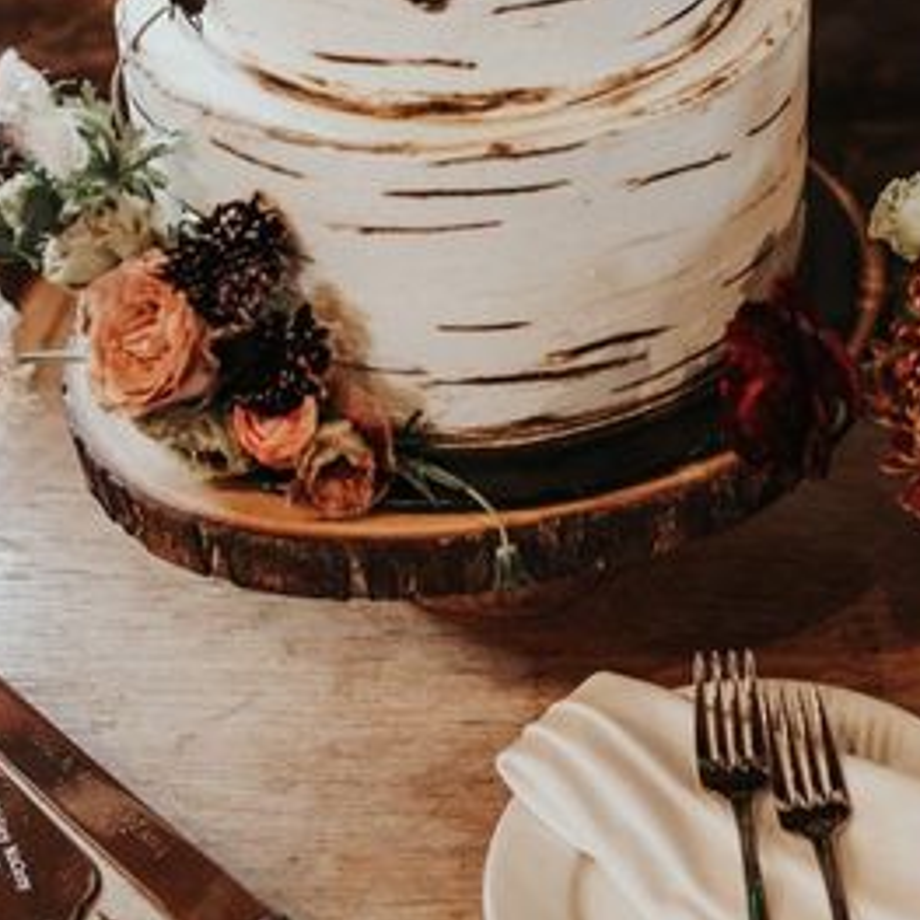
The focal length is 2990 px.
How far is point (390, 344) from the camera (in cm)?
110.2
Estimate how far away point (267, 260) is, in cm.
107.8
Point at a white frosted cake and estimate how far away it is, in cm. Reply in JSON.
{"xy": [477, 1], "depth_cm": 105.5}
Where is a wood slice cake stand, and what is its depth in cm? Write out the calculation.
Position in the image: (522, 487)
Endpoints: (159, 557), (865, 341)
Apparent size = sqrt((865 - 159)^2 + (557 - 341)^2) = 738 px
Actual size ≈ 27.0 cm
Depth = focal length * actual size / apparent size = 2990 * 27.0 / 738 = 109.4 cm
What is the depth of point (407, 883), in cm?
104.9
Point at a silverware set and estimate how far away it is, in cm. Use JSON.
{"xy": [816, 813], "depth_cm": 104.4}
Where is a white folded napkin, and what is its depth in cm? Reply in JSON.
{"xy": [900, 907], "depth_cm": 100.8}
